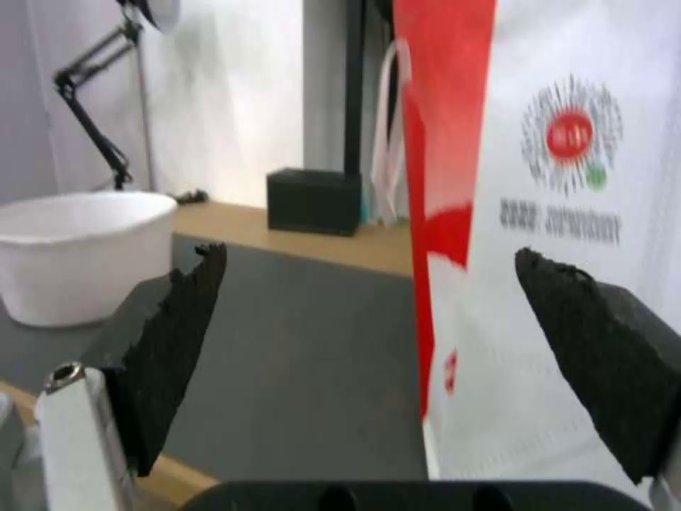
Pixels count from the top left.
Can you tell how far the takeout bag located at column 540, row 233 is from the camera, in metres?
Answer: 0.194 metres
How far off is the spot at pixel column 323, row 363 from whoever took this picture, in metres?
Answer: 0.393 metres
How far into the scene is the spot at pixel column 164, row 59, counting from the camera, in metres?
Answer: 1.007 metres
